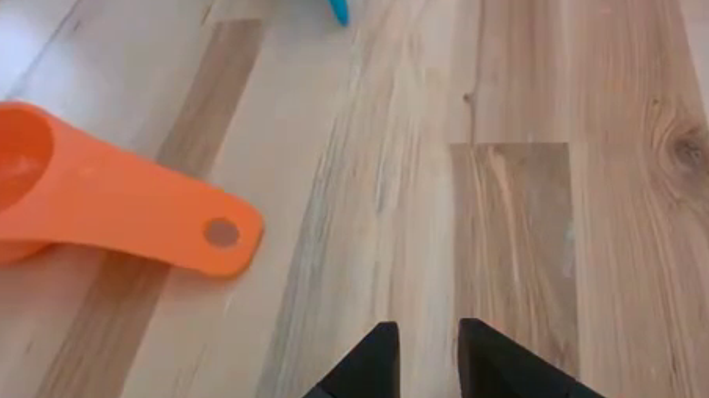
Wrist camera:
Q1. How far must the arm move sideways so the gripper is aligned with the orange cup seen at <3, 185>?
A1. It comes to 0.158 m left.

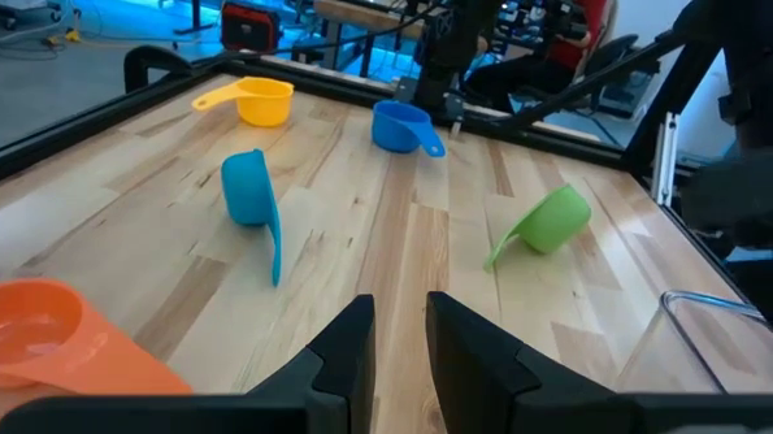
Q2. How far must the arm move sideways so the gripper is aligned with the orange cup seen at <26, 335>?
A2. It comes to 0.202 m left.

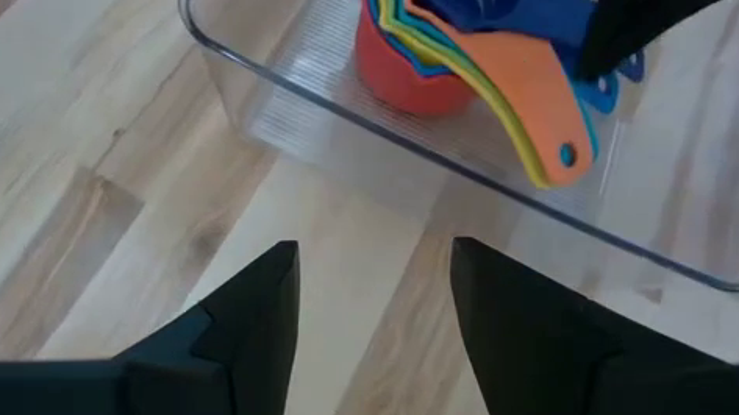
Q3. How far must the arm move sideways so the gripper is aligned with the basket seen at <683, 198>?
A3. It comes to 0.202 m right.

